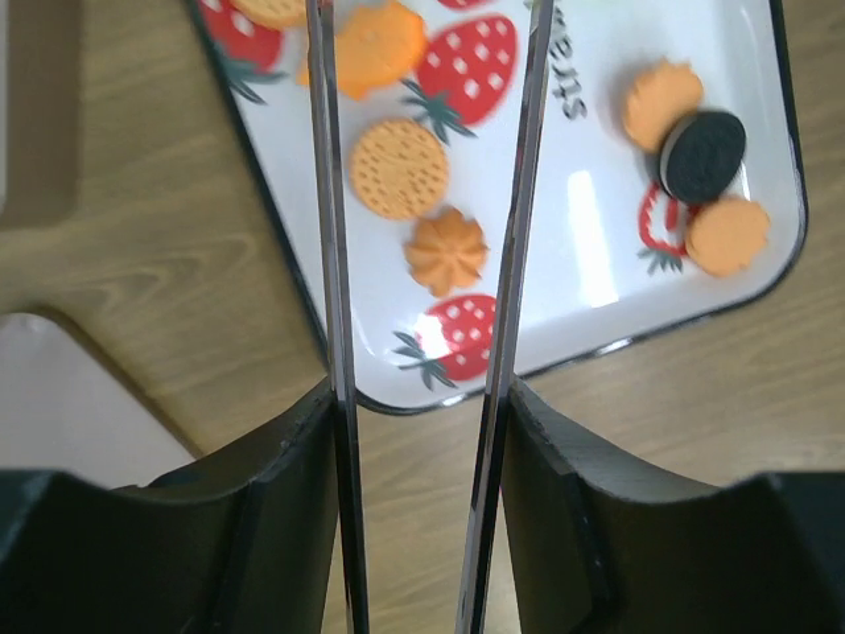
If the aim is to nudge the flower-shaped cookie located at (446,250) so it ends up nearer the orange biscuit located at (726,237), should the gripper contact the flower-shaped cookie located at (446,250) on its right or left side from the camera's perspective?
left
Which is nearer to bumping into the bottom border of the picture: the black cookie located at (703,152) or the flower-shaped cookie located at (446,250)?
the flower-shaped cookie
After a 180-degree roll of the camera about its lens axis, is the orange biscuit located at (726,237) pictured to the left or right of the flower-shaped cookie located at (446,250)?
left
When listing objects in order starting from the image's right edge, does the black cookie located at (703,152) come before or after the gripper?
before
